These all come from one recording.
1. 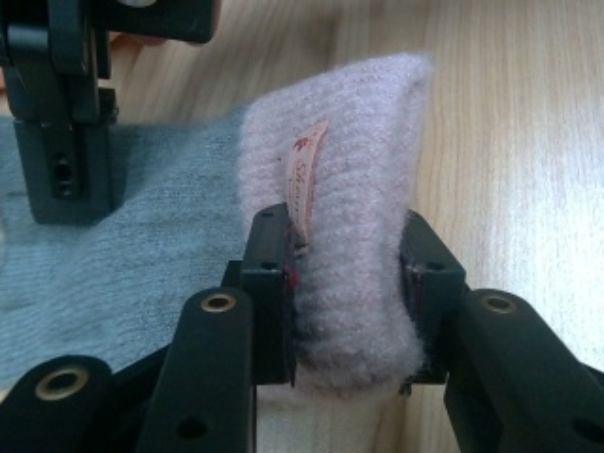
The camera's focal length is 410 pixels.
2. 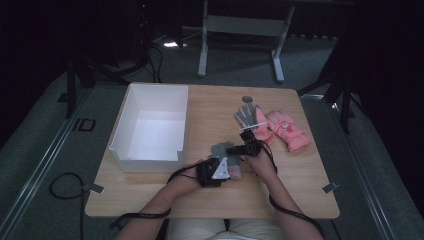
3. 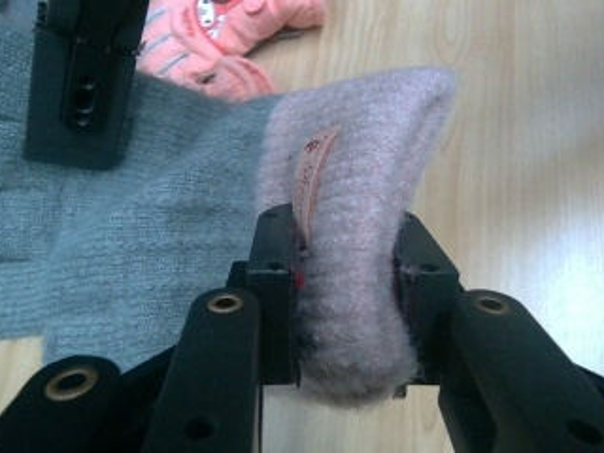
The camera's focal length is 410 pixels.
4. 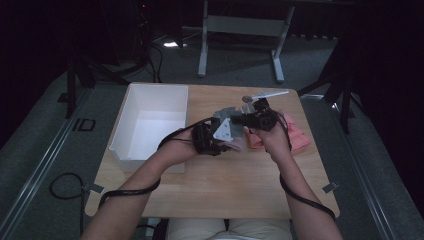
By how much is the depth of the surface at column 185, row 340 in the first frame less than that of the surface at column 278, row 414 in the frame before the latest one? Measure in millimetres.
205
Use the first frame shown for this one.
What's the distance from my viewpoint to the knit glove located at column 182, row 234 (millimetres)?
127
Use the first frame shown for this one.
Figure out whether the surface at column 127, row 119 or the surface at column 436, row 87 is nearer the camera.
surface at column 436, row 87
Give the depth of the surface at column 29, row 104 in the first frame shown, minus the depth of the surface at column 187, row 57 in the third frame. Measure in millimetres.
-261
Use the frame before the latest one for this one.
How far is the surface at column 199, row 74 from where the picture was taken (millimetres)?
365
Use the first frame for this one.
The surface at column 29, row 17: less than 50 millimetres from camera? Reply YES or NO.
NO.
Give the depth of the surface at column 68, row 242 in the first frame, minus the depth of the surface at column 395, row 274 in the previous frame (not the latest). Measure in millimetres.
59
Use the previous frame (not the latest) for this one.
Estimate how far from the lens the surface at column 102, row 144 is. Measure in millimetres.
104
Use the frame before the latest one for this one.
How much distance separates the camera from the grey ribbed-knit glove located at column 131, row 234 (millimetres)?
110
